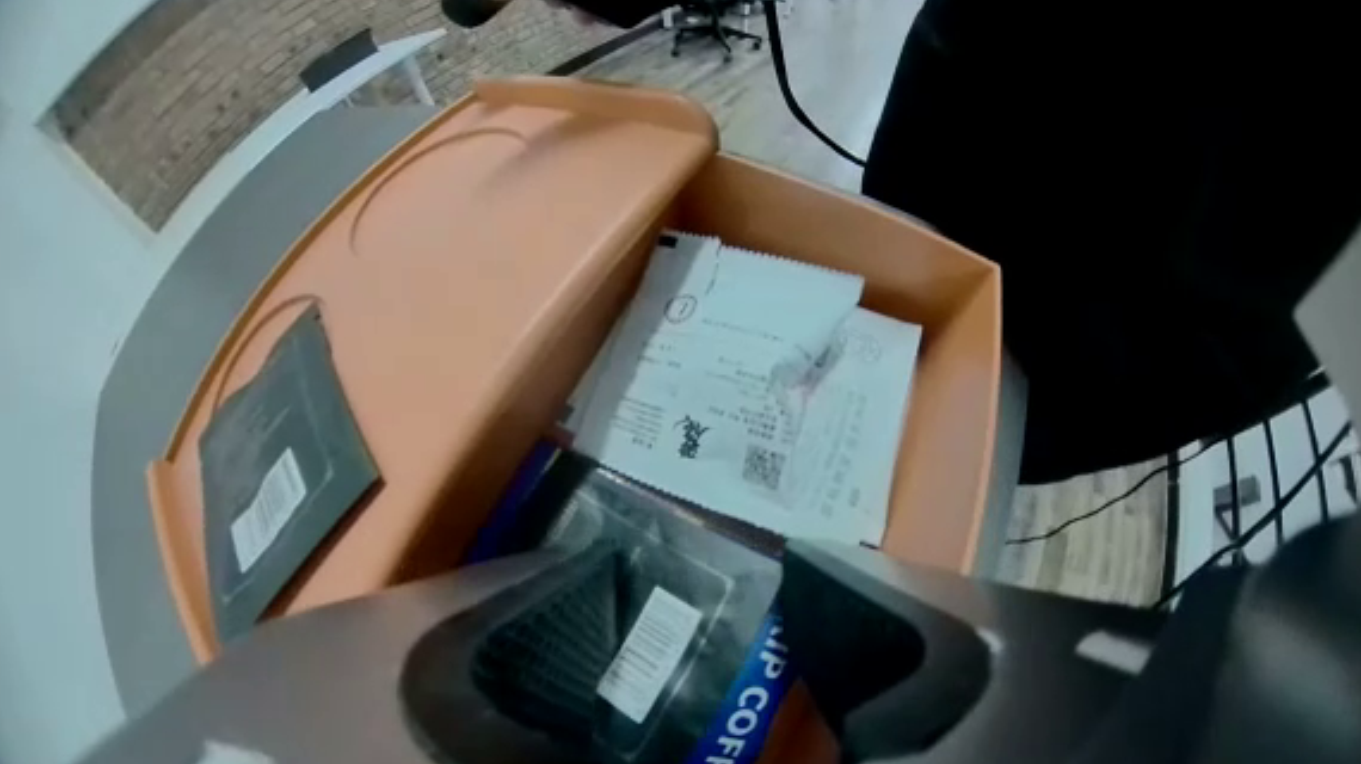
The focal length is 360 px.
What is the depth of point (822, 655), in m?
0.071
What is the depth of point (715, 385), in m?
0.117
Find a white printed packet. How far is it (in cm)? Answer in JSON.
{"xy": [755, 395], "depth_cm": 11.1}
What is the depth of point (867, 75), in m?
1.796
